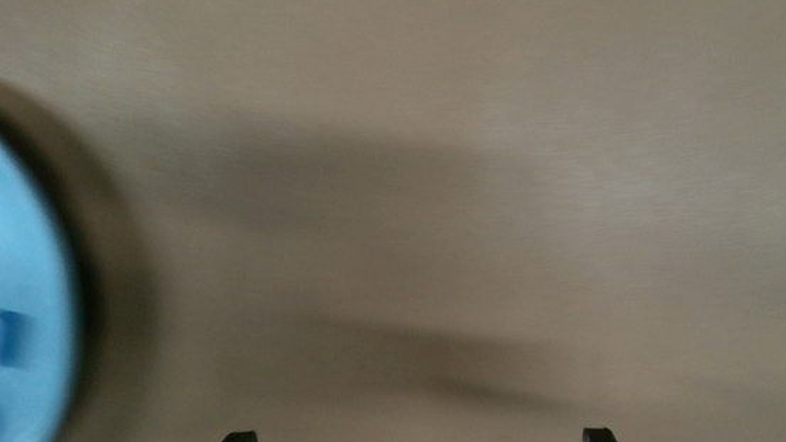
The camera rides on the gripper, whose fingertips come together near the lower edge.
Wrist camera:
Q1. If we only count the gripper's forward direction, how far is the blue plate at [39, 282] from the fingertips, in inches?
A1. ~2 inches.

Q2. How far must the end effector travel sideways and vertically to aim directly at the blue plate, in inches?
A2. 6 inches to the left and 1 inch up.

